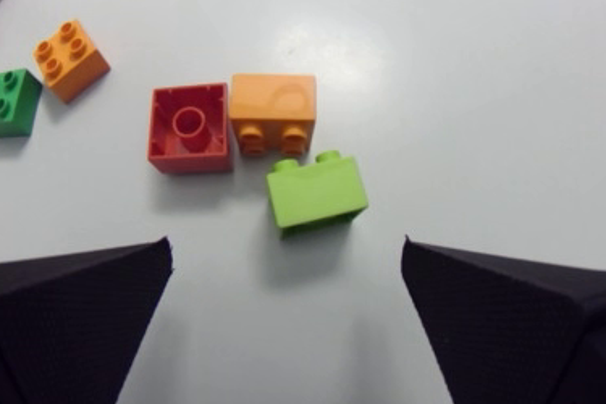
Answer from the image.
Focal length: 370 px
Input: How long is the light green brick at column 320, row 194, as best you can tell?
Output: Approximately 33 millimetres.
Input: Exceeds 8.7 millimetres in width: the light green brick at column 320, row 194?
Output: Yes.
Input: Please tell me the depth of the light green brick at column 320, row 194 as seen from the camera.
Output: Approximately 122 millimetres.
